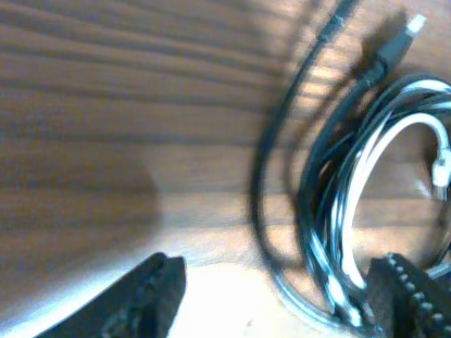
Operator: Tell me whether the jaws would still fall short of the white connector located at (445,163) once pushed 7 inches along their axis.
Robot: No
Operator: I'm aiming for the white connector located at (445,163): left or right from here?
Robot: Right
